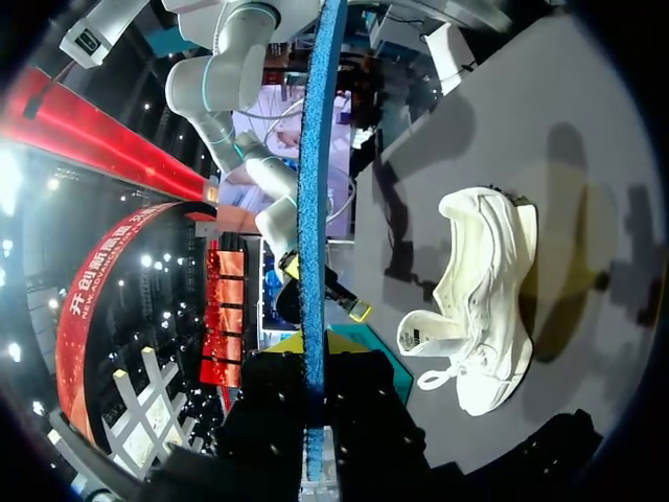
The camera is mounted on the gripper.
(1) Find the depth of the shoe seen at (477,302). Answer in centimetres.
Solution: 16.5
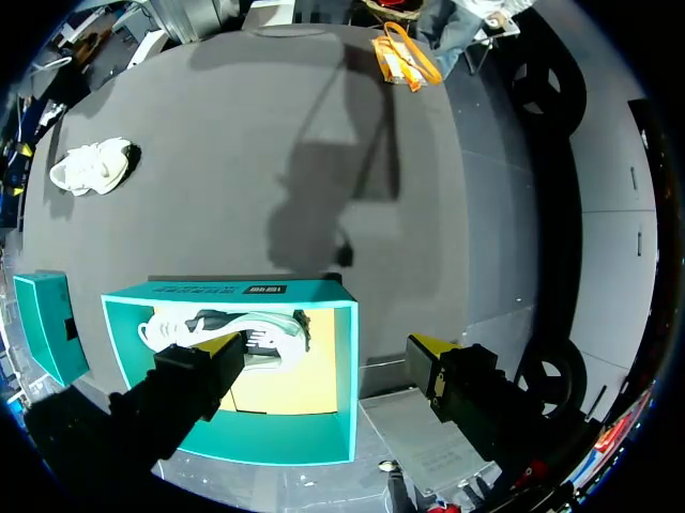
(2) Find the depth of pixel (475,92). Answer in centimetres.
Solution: 121.6
